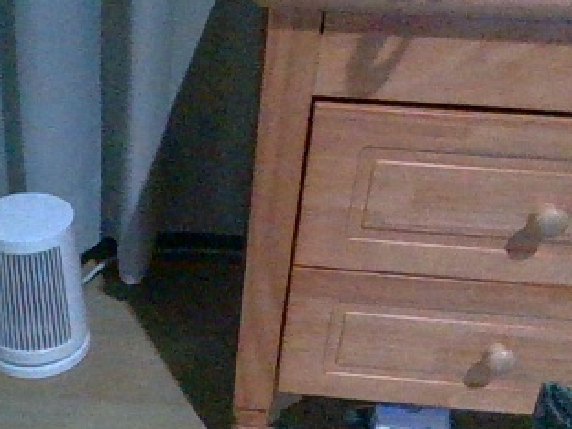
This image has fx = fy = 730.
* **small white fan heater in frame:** yes
